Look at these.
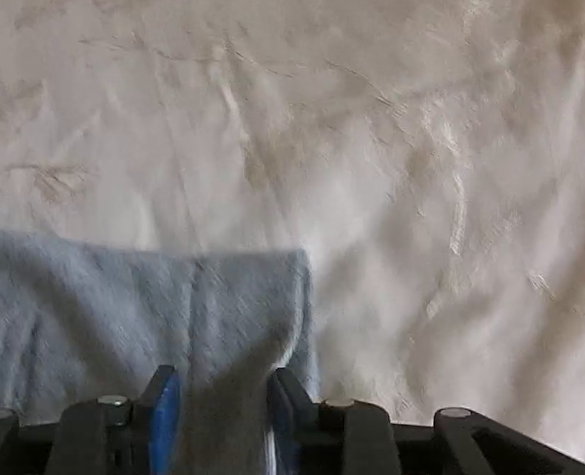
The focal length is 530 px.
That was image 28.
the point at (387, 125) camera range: 28.6 cm
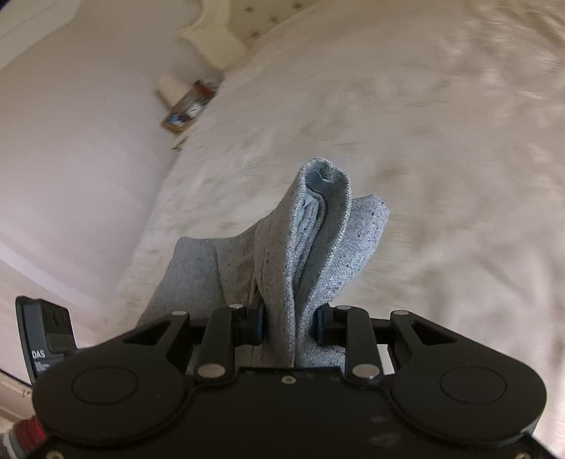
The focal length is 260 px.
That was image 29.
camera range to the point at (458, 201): 25.3 cm
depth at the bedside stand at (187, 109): 160.6 cm
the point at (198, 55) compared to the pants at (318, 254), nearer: the pants at (318, 254)
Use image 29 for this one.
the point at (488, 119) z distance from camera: 25.9 cm
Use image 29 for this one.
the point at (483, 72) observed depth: 28.8 cm
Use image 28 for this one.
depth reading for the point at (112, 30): 35.5 cm
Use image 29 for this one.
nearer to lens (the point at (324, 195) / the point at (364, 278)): the point at (324, 195)
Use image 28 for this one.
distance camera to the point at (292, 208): 26.9 cm
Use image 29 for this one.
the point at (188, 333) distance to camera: 8.1 cm
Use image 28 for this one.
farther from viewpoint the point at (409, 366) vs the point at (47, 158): the point at (47, 158)
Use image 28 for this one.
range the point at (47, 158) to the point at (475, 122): 25.5 cm
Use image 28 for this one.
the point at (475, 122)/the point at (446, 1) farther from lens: the point at (446, 1)
